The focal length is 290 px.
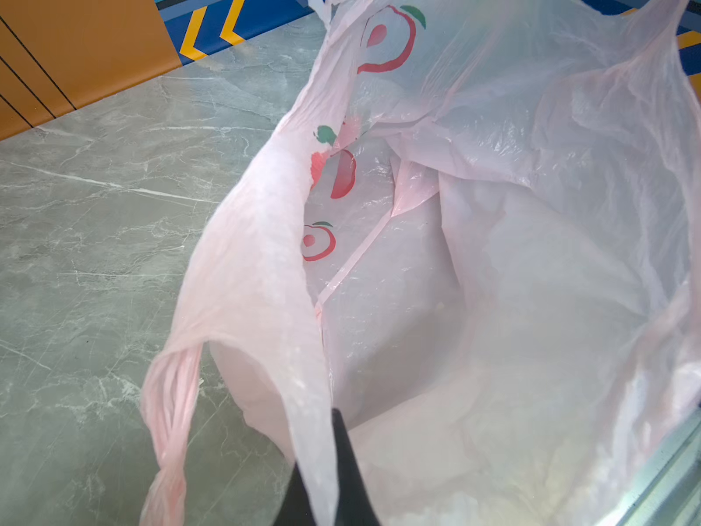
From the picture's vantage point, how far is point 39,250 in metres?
0.336

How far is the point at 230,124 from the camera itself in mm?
440

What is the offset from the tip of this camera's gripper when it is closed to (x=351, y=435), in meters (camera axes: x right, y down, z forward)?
(0.008, 0.080, 0.146)

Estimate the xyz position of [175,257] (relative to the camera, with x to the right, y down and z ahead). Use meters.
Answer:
(-0.211, -0.006, 0.335)

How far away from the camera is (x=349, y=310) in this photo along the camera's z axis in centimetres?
30.5

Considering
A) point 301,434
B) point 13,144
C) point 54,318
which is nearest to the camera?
point 301,434

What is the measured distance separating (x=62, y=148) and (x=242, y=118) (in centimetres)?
28.1

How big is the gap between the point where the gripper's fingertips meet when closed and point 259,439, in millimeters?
202

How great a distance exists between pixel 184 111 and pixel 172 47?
16.7cm

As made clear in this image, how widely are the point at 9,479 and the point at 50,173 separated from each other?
1.205 ft

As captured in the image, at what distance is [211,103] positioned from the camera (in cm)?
46.3

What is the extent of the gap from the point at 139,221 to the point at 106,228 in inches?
1.64

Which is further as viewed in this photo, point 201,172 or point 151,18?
point 151,18

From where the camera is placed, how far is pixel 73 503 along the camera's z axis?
0.759ft

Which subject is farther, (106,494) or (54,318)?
(54,318)

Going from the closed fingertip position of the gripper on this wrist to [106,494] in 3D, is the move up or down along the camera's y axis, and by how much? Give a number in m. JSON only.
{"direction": "down", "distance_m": 0.134}

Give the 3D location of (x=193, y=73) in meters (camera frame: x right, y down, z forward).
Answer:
(-0.283, -0.317, 0.500)

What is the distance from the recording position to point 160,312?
12.04 inches

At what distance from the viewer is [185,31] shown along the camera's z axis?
1.681 ft

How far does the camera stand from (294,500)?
0.201 feet

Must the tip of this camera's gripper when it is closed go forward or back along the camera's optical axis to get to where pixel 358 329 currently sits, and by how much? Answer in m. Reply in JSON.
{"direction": "forward", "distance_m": 0.202}

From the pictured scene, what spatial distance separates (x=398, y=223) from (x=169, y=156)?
343 millimetres

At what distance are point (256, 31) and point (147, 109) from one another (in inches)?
11.10

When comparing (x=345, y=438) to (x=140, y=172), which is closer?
(x=345, y=438)

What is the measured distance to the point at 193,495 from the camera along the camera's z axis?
0.777 ft

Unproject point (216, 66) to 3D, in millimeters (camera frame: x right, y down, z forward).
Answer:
(-245, -334, 511)

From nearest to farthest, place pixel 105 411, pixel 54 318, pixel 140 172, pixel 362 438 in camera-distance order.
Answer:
pixel 362 438 → pixel 105 411 → pixel 54 318 → pixel 140 172
